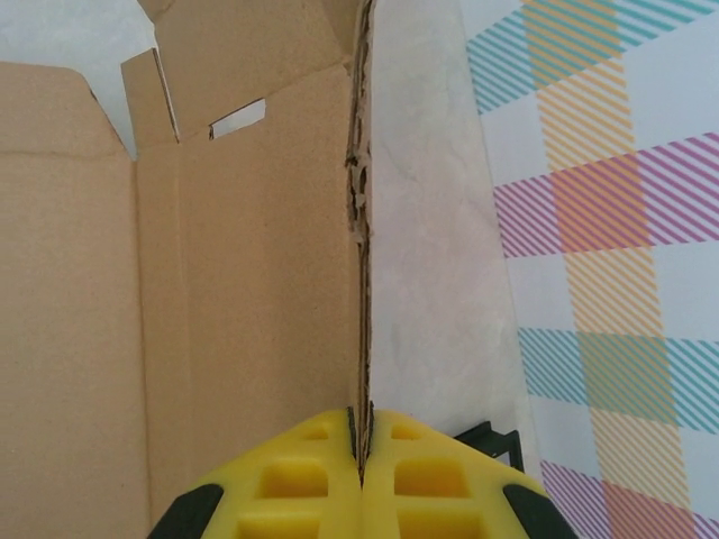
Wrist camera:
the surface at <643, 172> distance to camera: 15.5 in
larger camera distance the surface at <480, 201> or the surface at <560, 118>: the surface at <480, 201>
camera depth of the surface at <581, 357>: 19.1 in
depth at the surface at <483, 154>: 20.8 in
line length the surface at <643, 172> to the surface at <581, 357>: 8.1 in
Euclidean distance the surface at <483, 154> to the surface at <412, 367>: 10.5 in
